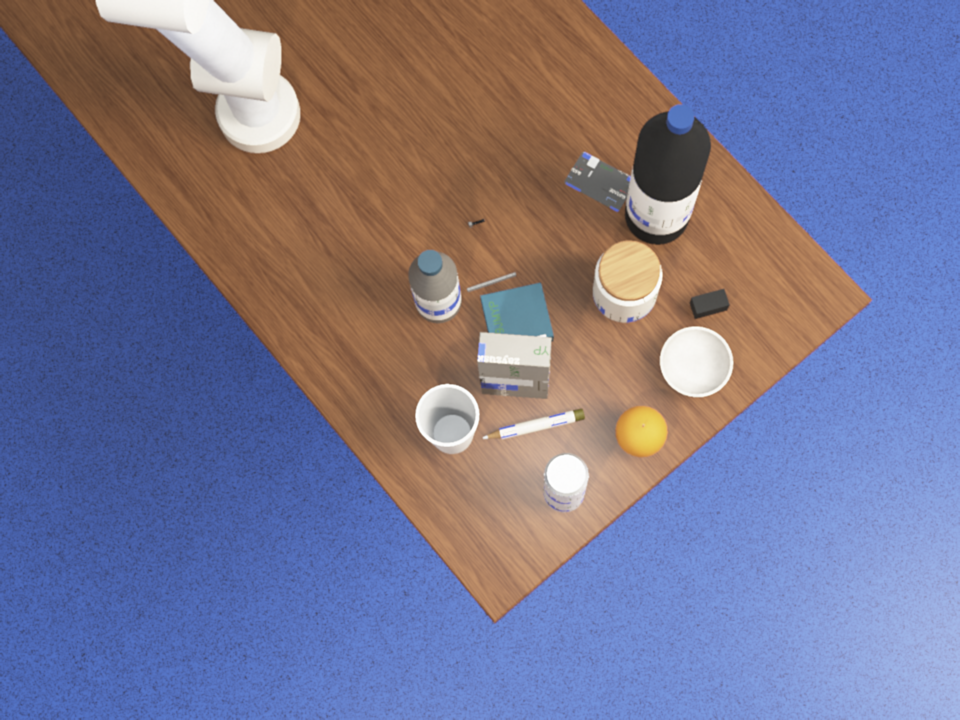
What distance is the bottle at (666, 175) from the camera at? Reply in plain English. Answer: The depth at the bottle at (666, 175) is 1.65 m.
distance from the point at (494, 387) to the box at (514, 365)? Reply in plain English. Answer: The direct distance between the point at (494, 387) and the box at (514, 365) works out to 0.12 m.
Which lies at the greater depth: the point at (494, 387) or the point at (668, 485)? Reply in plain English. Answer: Between the point at (494, 387) and the point at (668, 485), the one lying at greater depth is the point at (668, 485).
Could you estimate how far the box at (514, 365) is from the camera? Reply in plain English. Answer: The box at (514, 365) has a depth from the camera of 1.67 m.
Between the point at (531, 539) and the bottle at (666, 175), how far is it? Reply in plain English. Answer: Going straight from the bottle at (666, 175) to the point at (531, 539) covers 0.49 m.
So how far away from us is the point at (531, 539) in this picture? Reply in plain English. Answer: From the lens, the point at (531, 539) is about 1.78 m away.
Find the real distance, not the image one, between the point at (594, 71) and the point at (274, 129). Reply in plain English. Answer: Measured point to point, the point at (594, 71) and the point at (274, 129) are 0.45 m apart.
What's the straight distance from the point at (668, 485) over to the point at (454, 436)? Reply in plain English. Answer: The straight-line distance between the point at (668, 485) and the point at (454, 436) is 0.84 m.
